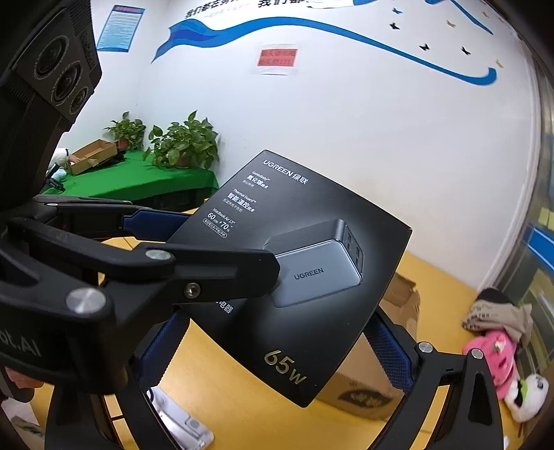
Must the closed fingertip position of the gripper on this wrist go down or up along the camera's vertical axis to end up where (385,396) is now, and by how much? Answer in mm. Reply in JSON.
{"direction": "down", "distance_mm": 164}

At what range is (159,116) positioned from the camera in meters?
1.390

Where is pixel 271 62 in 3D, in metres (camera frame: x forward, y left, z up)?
(0.832, 0.011, 0.933)

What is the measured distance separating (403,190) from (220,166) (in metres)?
1.019

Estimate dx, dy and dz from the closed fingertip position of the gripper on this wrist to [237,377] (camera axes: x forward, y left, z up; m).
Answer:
(0.134, 0.055, -0.169)

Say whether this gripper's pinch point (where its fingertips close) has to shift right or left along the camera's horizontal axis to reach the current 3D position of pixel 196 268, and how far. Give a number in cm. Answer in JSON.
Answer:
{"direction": "left", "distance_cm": 2.3}

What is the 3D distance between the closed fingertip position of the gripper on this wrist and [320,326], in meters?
0.053

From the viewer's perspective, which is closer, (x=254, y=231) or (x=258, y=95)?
(x=254, y=231)

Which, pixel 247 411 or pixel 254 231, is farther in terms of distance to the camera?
pixel 247 411

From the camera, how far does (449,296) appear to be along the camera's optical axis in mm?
567

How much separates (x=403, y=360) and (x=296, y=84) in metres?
1.105

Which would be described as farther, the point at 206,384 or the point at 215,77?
the point at 215,77

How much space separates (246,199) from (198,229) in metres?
0.028

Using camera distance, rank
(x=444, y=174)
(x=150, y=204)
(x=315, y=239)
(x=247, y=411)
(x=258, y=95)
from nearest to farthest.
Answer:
(x=315, y=239) < (x=247, y=411) < (x=444, y=174) < (x=258, y=95) < (x=150, y=204)

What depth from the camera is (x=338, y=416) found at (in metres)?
0.223

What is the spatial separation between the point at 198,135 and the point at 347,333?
1228mm

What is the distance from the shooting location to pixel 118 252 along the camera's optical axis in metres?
0.039

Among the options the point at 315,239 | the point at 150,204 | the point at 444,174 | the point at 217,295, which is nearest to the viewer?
the point at 217,295

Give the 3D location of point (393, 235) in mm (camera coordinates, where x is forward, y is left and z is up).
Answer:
(88, -56, 1)

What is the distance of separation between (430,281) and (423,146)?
0.542 meters

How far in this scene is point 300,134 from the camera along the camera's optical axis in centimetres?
91.6

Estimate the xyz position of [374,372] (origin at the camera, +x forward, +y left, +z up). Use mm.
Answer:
(294, -179, -238)

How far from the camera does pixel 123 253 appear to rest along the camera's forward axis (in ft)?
0.131

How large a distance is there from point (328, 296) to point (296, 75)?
43.34 inches

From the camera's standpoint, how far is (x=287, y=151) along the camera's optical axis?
0.978 metres

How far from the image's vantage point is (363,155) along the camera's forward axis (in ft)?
2.640

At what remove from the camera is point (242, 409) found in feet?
0.720
